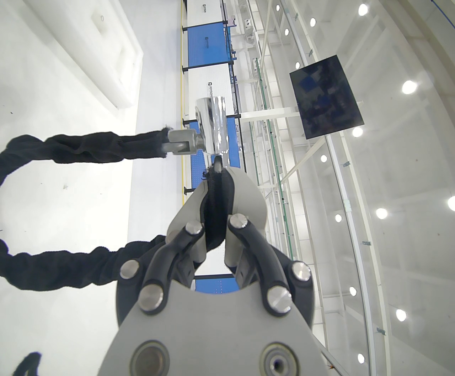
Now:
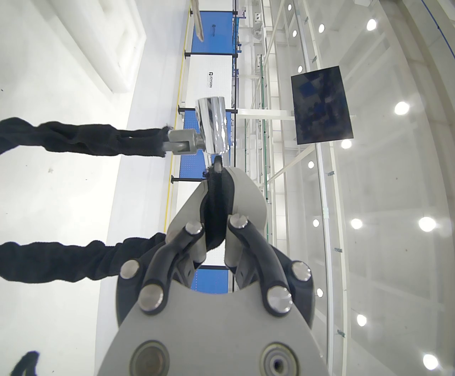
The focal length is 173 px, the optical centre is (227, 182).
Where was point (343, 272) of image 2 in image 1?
[374, 266]
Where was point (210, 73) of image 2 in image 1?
[209, 83]
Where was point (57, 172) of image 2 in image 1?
[72, 187]
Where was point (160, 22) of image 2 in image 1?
[155, 44]
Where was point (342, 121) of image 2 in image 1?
[349, 110]
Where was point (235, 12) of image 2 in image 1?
[225, 22]
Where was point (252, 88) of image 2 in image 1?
[252, 91]
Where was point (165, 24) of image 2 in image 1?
[160, 44]
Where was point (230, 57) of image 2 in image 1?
[226, 65]
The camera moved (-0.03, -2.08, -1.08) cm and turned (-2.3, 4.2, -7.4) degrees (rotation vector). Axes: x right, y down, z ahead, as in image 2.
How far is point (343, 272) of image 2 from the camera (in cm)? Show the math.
Same point in image 1: (374, 266)
Lens distortion: too large to triangulate
Estimated depth ≈ 334.6 cm
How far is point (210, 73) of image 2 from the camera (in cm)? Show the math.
Same point in image 1: (209, 83)
Lens distortion: small
With the camera's turn undone = (209, 83) rotated by (2.3, -4.2, 7.4) degrees = (209, 70)
Disparity in y = 70 - 73 = -3 px, too small to triangulate
Estimated depth ≈ 319.1 cm
